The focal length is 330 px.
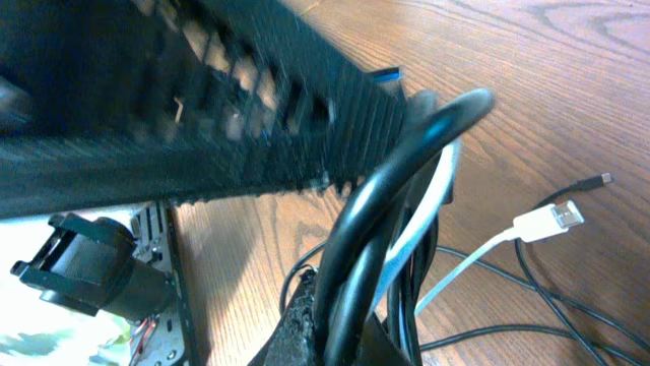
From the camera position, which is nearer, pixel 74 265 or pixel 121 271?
pixel 74 265

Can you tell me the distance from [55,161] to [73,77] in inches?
0.59

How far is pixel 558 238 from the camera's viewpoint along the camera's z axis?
288mm

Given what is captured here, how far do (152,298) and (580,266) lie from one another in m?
0.43

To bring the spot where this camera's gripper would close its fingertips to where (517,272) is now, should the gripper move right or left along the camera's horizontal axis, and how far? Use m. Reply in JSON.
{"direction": "right", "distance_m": 0.170}

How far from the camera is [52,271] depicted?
294mm

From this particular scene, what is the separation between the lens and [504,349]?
0.841 ft

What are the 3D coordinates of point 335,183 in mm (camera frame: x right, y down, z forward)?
(2, 0, 60)

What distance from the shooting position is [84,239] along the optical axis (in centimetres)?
31.6

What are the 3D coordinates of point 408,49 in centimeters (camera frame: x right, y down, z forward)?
(14.8, -22.5, 56.1)

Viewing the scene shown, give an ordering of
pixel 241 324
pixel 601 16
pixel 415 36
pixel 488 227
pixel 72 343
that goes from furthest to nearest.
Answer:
pixel 72 343 → pixel 415 36 → pixel 601 16 → pixel 241 324 → pixel 488 227

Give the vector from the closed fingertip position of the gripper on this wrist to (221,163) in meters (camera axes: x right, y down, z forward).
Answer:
(-0.016, -0.038, -0.042)

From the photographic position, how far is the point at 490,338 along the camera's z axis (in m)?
0.27

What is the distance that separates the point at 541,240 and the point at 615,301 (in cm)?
6.5

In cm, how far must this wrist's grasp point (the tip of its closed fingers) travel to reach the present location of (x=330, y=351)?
3.5

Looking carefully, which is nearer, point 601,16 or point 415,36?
point 601,16

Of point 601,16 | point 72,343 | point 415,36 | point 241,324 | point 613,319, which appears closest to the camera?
point 613,319

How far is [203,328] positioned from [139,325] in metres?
0.07

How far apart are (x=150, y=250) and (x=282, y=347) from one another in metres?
0.47

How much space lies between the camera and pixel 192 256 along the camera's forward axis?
47.0cm

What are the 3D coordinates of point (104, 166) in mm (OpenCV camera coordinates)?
(-31, -2, 47)

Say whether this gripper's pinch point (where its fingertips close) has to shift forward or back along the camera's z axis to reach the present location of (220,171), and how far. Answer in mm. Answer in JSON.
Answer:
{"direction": "back", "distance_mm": 42}

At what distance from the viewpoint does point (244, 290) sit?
15.62 inches

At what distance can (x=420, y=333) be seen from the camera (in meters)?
0.29

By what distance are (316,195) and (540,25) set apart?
398mm

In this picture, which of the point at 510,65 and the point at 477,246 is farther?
the point at 510,65

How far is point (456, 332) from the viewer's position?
0.908ft
